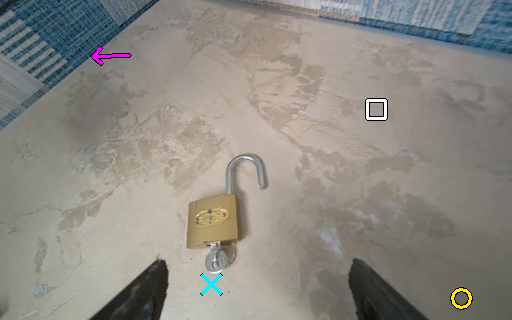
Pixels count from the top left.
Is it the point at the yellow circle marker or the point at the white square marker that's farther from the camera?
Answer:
the point at the white square marker
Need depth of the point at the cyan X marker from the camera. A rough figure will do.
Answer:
17 centimeters
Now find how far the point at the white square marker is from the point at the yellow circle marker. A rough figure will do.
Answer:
16 centimeters
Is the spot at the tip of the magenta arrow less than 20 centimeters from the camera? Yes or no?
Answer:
no
